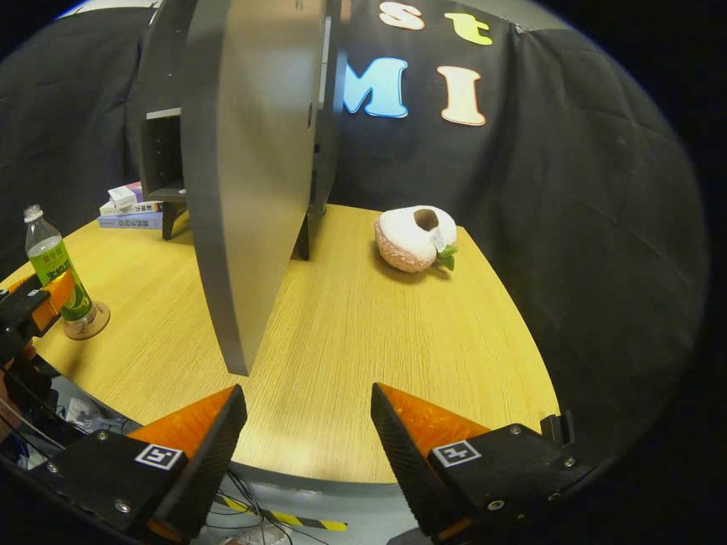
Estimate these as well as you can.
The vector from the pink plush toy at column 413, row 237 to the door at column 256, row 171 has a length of 15.9 inches.
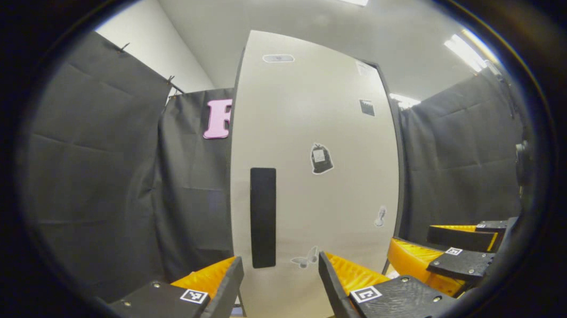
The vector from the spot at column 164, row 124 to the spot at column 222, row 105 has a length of 17.6 inches.
